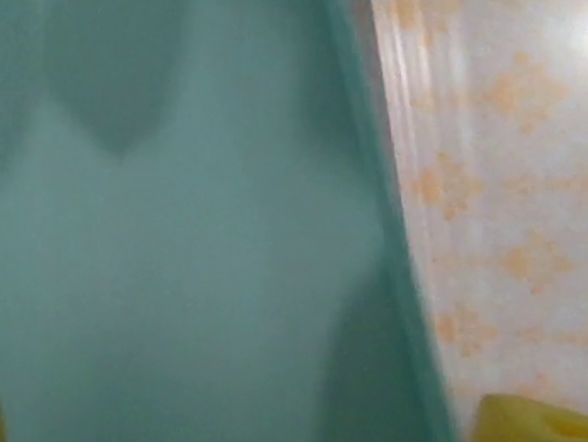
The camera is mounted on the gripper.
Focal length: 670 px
- Say the depth of the point at column 539, row 238. In mm, please.
- 532 millimeters
- In the actual world, the point at column 580, row 5 is how far from the point at column 515, row 84, in mm?
- 66 millimeters
- How far off is the point at column 515, row 5 from whoever took this picture, in mm?
- 449 millimeters
- How distant is the point at column 539, row 238 from the point at column 515, row 5, in mm?
- 183 millimeters
- Which one is more distant from the lens: the point at column 512, row 318 or the point at column 457, row 38?
- The point at column 512, row 318
- Camera distance of the point at column 515, row 84, in mm?
- 476 millimeters
- What is the depth value of the point at column 417, row 43, in mm?
- 485 millimeters
- What depth would a depth sensor at the camera report for the point at column 580, row 5, in mm?
- 435 millimeters
